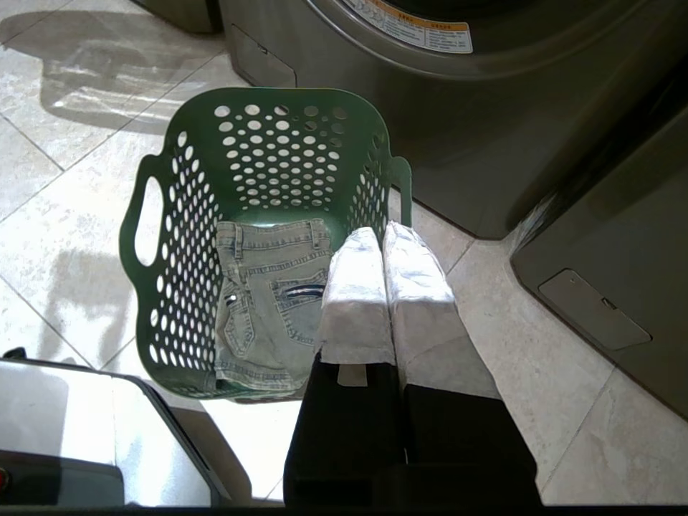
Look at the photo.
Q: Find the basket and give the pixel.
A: x=197, y=236
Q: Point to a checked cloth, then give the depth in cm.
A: I can't answer that: there isn't a checked cloth in the photo.
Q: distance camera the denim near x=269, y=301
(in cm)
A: 74.4 centimetres
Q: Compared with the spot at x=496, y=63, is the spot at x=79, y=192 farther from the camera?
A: yes
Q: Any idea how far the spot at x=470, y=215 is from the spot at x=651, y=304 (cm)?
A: 31.1 centimetres
